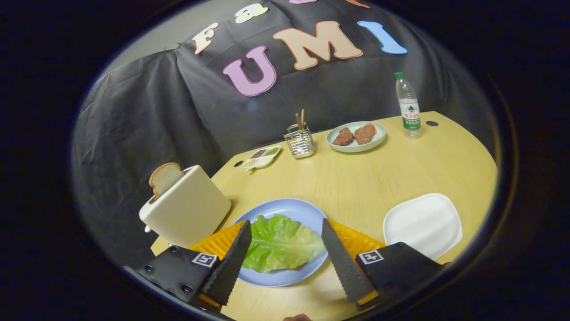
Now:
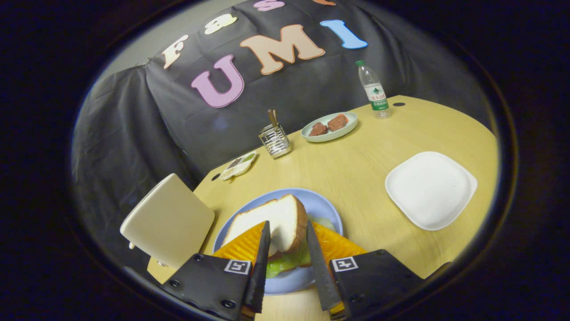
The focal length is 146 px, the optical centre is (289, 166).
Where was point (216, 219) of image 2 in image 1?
[231, 209]
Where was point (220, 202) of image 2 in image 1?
[238, 192]
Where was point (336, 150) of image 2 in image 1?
[355, 166]
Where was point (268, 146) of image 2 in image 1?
[291, 146]
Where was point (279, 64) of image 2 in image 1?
[314, 60]
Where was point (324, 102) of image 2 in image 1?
[357, 105]
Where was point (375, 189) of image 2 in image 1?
[375, 218]
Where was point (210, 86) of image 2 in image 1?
[242, 75]
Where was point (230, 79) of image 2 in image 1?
[262, 69]
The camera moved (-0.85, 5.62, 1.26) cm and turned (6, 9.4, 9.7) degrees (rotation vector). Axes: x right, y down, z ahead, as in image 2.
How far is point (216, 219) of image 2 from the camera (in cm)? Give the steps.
Match in image 1: (231, 209)
Lens distortion: too large to triangulate
Estimated depth ~ 33.0 cm
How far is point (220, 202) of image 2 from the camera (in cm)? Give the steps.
Match in image 1: (238, 192)
Lens distortion: too large to triangulate
Estimated depth ~ 40.0 cm
